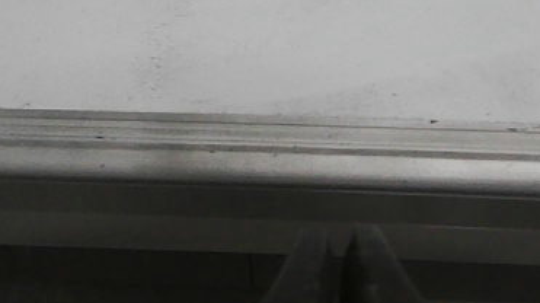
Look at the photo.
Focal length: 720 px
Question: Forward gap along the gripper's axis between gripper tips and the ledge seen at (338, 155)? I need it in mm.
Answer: The ledge seen at (338, 155): 91 millimeters.

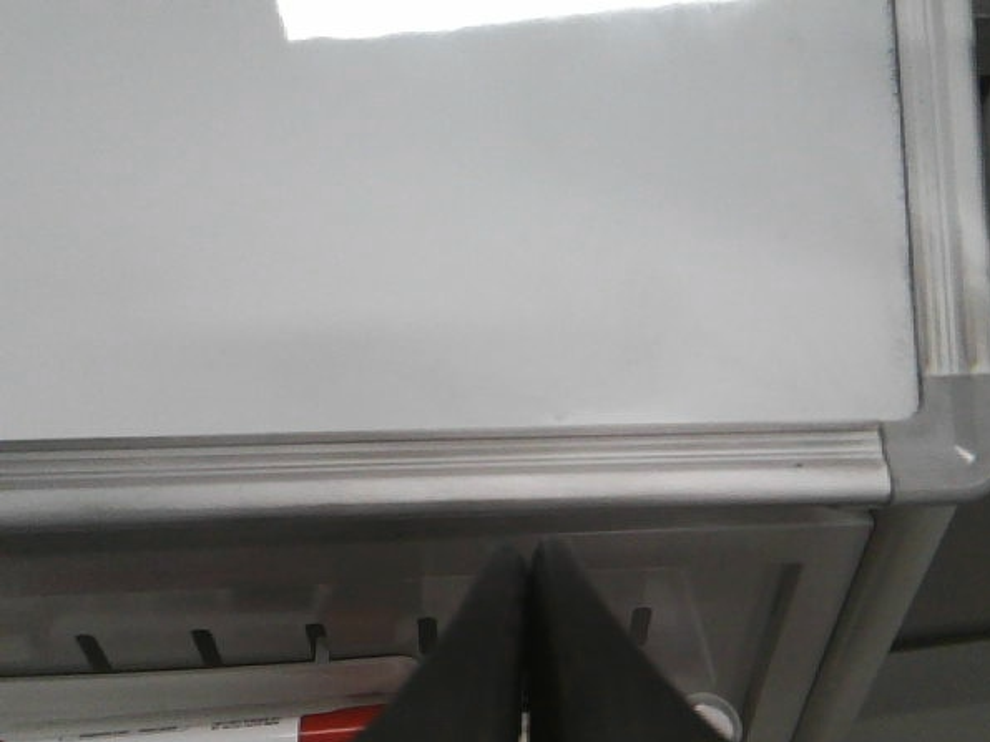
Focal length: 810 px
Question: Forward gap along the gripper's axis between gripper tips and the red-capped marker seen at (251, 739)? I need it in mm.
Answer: The red-capped marker seen at (251, 739): 130 millimeters.

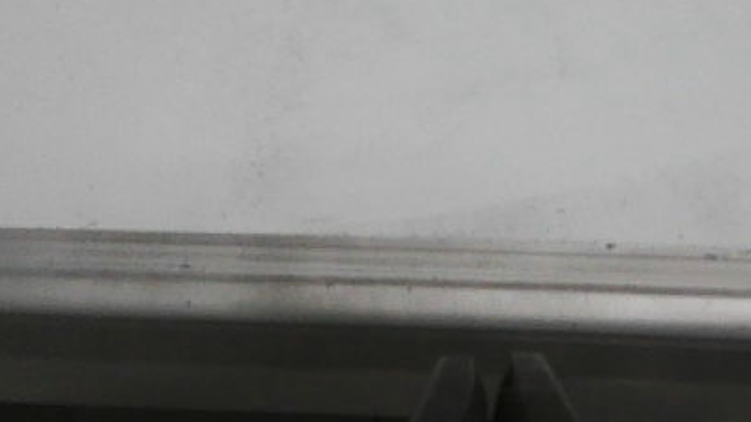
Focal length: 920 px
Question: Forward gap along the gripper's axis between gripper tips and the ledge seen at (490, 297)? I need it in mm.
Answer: The ledge seen at (490, 297): 89 millimeters.

